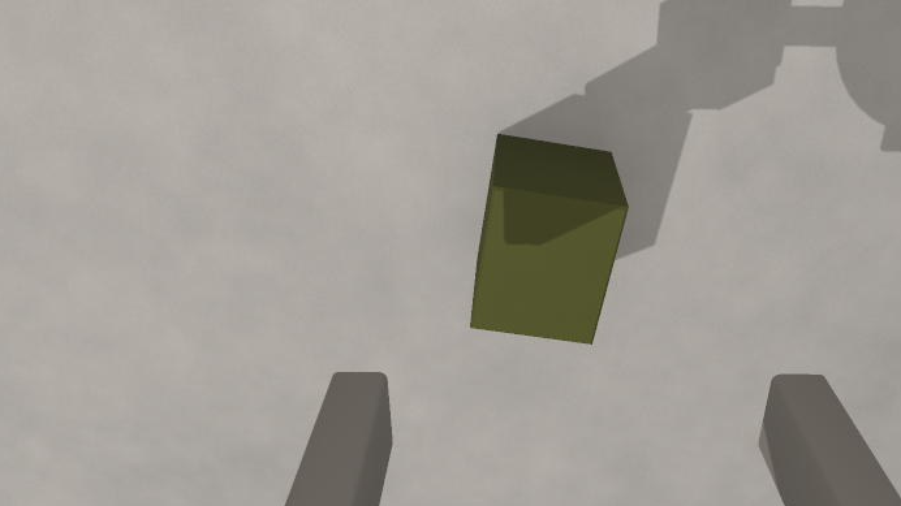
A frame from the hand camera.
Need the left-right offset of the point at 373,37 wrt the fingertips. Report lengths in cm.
6.3 cm to the left
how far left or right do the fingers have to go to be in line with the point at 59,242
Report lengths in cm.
19.5 cm to the left
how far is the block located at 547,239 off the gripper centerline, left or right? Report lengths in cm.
0.5 cm to the left
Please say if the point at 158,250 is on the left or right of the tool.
left
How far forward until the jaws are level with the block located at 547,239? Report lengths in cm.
around 6.7 cm
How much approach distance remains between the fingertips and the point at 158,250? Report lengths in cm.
around 11.8 cm
